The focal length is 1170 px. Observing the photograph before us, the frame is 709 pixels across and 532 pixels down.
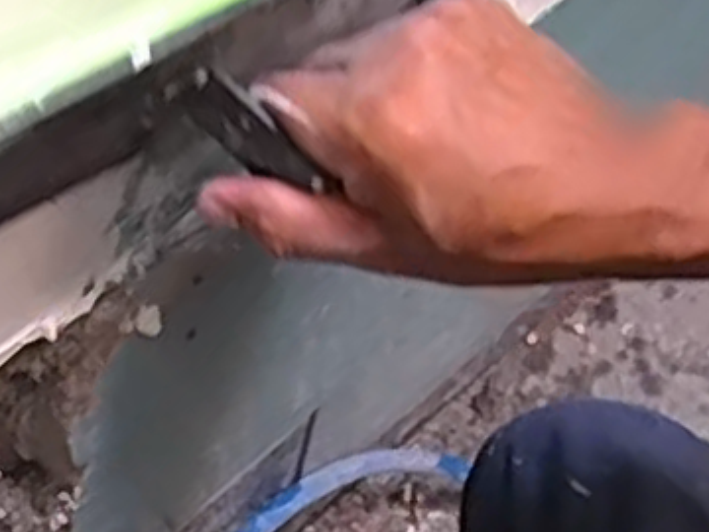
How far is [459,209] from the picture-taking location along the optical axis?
0.368m

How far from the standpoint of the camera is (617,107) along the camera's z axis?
396 millimetres

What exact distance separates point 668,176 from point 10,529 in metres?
0.351

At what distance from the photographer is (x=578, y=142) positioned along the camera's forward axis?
38.5 centimetres

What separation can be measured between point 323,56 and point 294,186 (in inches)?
1.64

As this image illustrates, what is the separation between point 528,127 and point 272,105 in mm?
79

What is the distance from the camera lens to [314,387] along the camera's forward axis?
2.428ft

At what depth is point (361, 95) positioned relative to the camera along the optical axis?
0.361m

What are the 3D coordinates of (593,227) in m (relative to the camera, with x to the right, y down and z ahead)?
(0.072, -0.011, 0.376)

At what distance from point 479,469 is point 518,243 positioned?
287mm

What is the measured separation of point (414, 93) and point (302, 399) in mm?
401

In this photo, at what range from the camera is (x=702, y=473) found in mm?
579

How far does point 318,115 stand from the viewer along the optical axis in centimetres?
36.5

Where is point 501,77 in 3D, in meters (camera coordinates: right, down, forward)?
(0.044, -0.057, 0.377)

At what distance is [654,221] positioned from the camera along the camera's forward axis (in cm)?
37.5

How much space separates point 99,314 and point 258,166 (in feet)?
0.417

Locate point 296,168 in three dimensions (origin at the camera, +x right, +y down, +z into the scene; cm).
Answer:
(-1.9, -3.1, 38.1)

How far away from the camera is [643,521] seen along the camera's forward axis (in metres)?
0.538
